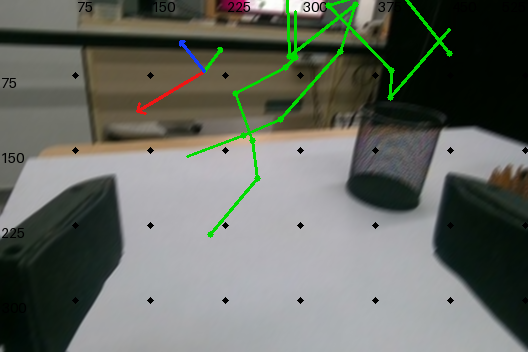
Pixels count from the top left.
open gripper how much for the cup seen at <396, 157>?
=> 3.0 in
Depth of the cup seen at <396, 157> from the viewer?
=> 13.5 in
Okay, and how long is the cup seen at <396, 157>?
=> 4.9 in
